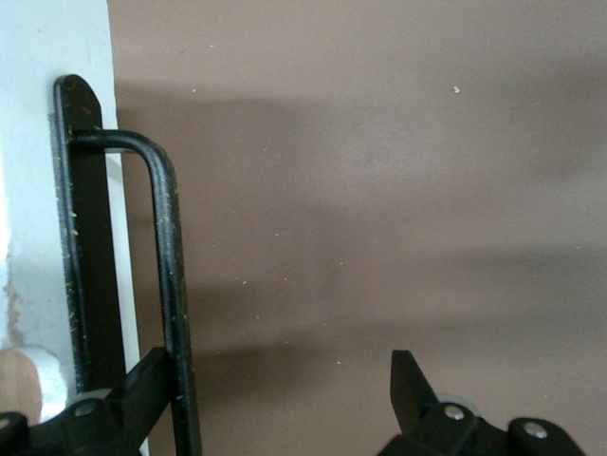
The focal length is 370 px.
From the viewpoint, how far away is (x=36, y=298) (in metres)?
0.131

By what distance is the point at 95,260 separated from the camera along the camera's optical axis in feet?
0.509

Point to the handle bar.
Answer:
(170, 267)

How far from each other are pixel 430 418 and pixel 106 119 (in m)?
0.187

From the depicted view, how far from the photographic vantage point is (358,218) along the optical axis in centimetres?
29.4

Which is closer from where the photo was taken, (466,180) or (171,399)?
(171,399)

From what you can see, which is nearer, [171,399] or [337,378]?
[171,399]

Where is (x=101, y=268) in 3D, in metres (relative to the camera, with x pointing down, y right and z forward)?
(0.016, -0.089, 0.158)

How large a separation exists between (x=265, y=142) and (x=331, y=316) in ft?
0.486

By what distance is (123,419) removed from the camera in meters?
0.111

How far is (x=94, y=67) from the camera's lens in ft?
0.573

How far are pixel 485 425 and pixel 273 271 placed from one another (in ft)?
0.674

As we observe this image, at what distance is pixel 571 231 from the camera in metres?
0.298

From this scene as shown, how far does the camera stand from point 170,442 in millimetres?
296

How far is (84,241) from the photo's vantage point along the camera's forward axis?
0.151 meters

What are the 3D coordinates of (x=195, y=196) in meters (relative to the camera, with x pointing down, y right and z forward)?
(-0.028, -0.087, 0.291)

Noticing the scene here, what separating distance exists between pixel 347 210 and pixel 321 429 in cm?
18.0

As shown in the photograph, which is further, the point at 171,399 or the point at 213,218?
the point at 213,218
